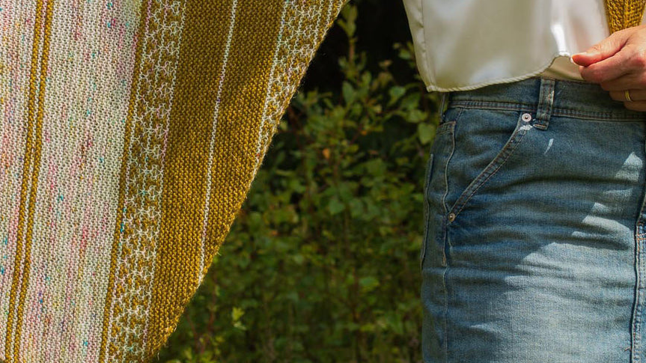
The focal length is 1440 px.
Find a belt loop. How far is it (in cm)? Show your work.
Pixel: (545, 102)
Edge pixels: (540, 128), (549, 77)
Size in the image = √((549 − 540)² + (128 − 77)²) = 52 px
Physical size ≈ 5.3 cm
Distance = focal length × physical size ÷ size in the image = 1440 × 5.3 ÷ 52 = 146.8 cm
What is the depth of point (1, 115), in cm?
163.4
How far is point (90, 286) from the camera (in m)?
1.67
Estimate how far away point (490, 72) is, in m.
1.52
